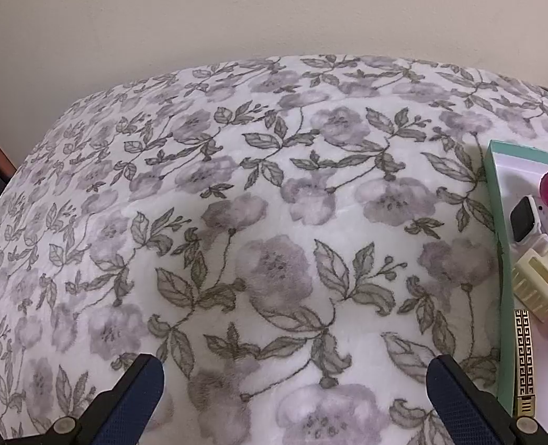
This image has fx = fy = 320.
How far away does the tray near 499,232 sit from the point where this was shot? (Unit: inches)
9 in.
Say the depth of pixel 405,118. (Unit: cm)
35 cm.
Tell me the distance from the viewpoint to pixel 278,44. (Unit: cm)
51 cm.
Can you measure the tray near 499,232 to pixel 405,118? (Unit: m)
0.18 m.
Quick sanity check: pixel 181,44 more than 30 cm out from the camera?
Yes.
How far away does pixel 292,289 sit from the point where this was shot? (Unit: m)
0.26 m.
